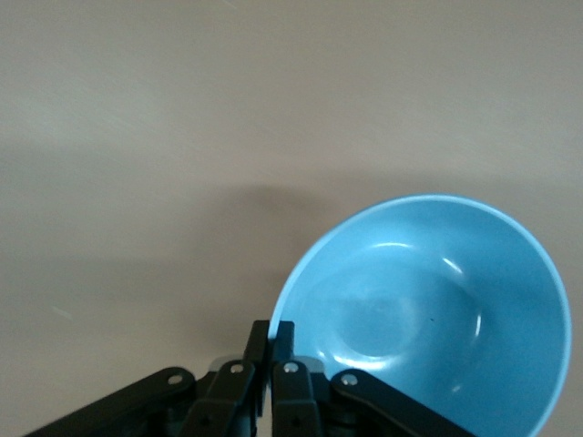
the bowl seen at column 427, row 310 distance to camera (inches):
7.4
